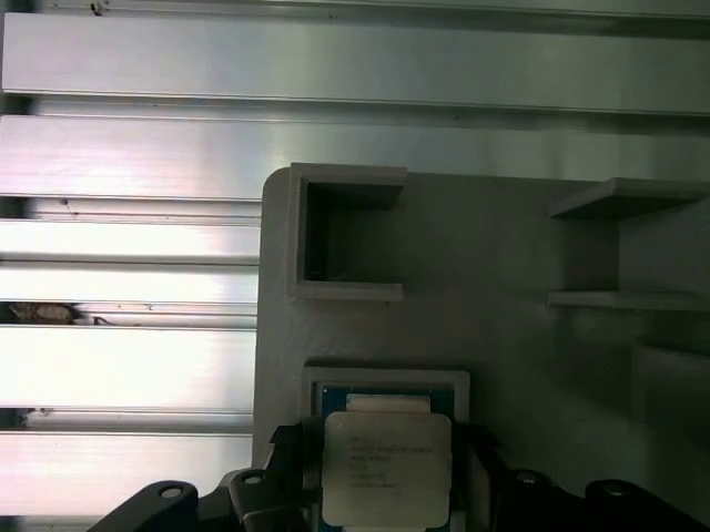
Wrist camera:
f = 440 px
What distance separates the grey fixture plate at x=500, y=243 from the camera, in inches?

Approximately 6.4 in.

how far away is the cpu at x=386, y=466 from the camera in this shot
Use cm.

14.4 cm, roughly.

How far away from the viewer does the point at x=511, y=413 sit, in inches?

6.4 in, roughly.

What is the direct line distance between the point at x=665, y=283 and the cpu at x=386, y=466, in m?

It comes to 0.109 m.

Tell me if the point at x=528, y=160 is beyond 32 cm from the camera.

No.

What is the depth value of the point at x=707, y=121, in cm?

Roughly 17.5 cm.

